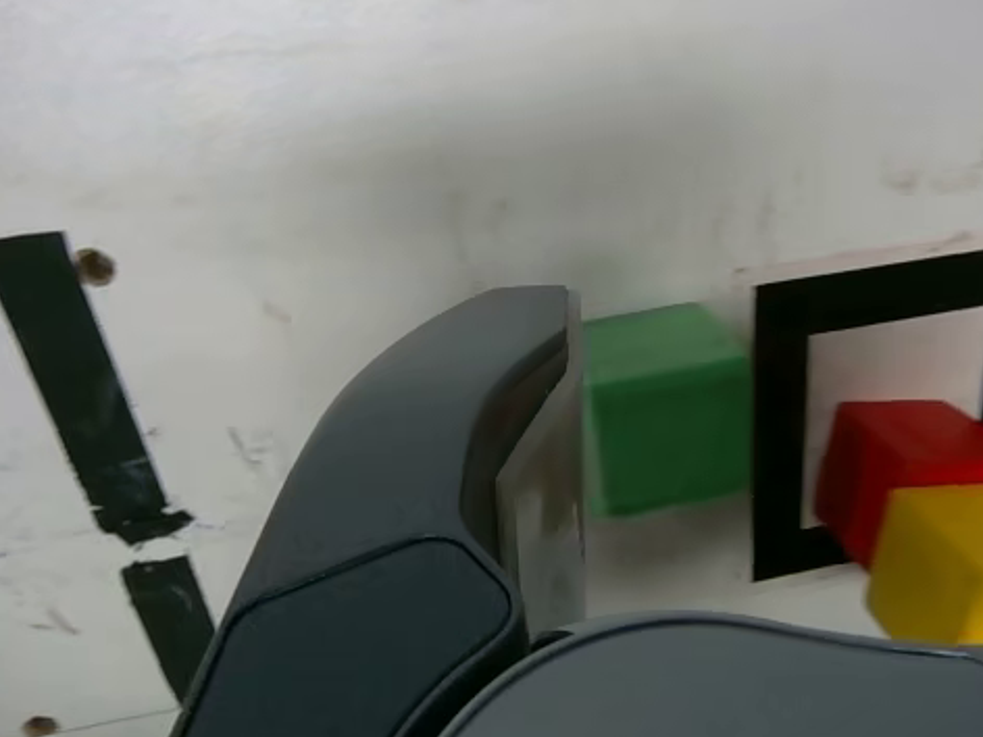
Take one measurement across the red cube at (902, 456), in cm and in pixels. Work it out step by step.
Physical span ~ 5.4 cm
Edges: (815, 505), (974, 418)
Span in pixels = sqrt((974 - 815)**2 + (505 - 418)**2) = 181 px
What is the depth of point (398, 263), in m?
0.210
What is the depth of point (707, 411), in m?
0.199
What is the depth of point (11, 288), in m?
0.195
